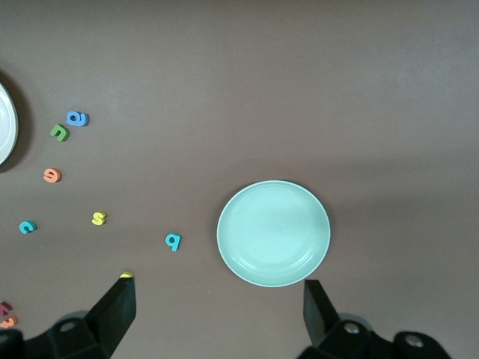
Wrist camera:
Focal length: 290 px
1. Estimate the blue plate at (273, 233)'s real width, not how big it looks in the image. Round it.
20 cm, roughly.
2. What's the camera depth reading for the blue plate at (273, 233)? Round it.
Depth: 53 cm.
